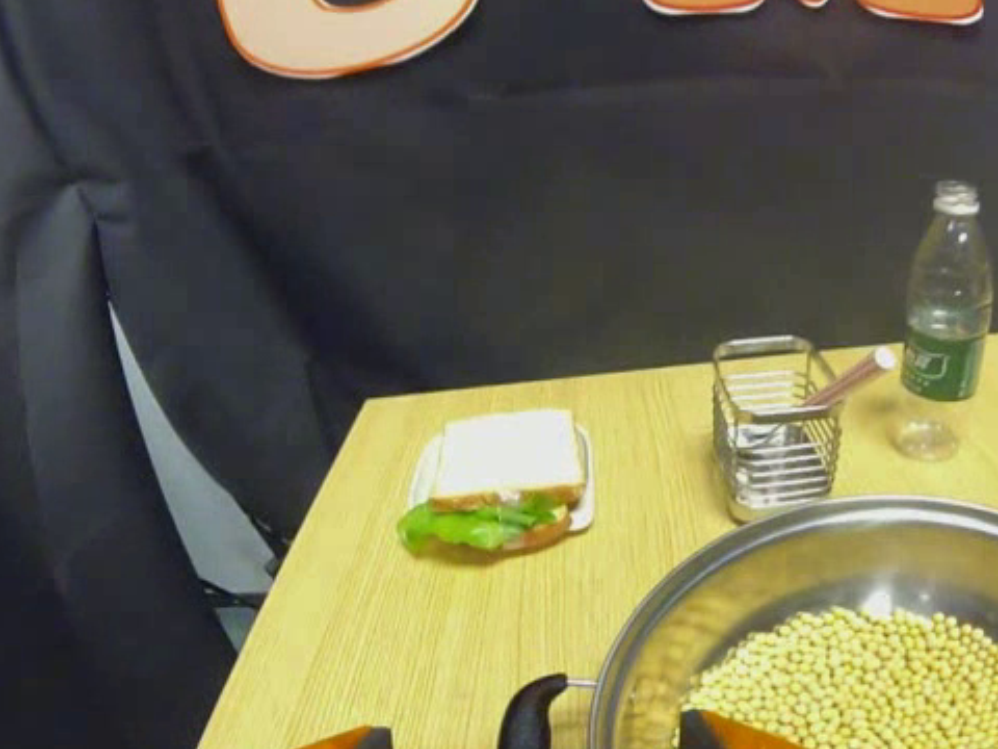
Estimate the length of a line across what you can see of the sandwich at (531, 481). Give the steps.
Actual size ~ 10.3 cm
Edges: (433, 481), (585, 481)
Size in pixels = 585 - 433 = 152 px
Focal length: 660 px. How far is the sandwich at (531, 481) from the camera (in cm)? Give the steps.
Depth = focal length * actual size / size in pixels = 660 * 10.3 / 152 = 44.7 cm
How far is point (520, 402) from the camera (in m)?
0.638
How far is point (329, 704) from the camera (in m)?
0.350
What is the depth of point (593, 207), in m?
0.648
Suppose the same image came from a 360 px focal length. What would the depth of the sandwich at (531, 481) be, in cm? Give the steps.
Depth = focal length * actual size / size in pixels = 360 * 10.3 / 152 = 24.4 cm
